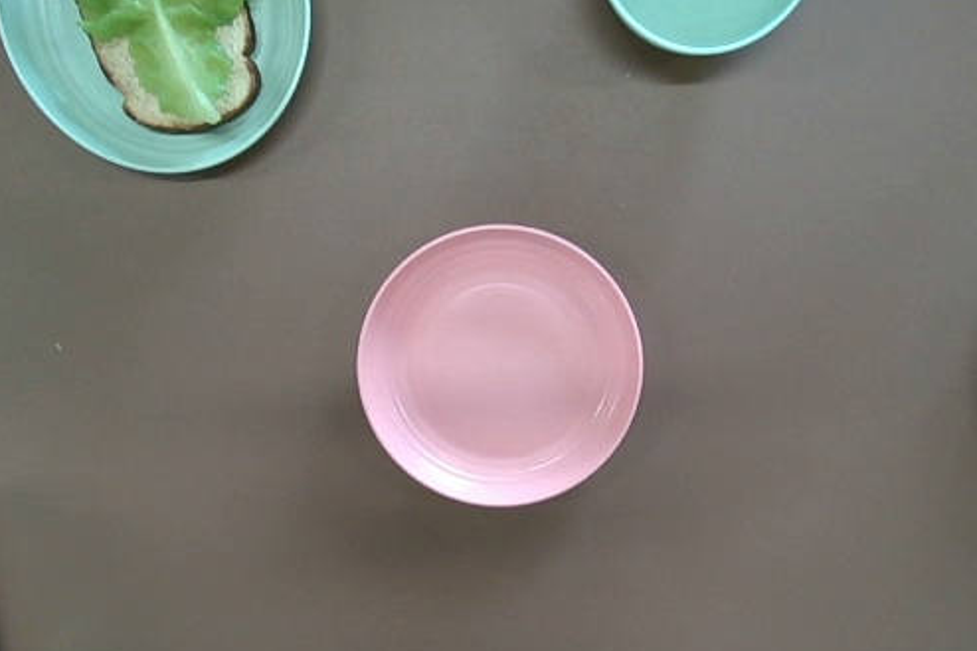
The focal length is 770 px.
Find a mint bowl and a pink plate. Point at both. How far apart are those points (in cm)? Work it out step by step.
Mint bowl: pixel (691, 0), depth ≈ 47.9 cm
Pink plate: pixel (501, 365), depth ≈ 55.6 cm
Gap in the image plane ≈ 25.3 cm
Depth gap = 55.6 − 47.9 = 7.7 cm
Total distance = √(gap in the image plane² + depth gap²) = √(25.3² + 7.7²) = 26.4 cm
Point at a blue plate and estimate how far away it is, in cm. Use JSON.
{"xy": [36, 10], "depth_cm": 49.1}
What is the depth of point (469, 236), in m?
0.516
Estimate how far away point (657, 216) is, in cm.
52.8
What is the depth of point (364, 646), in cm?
61.7
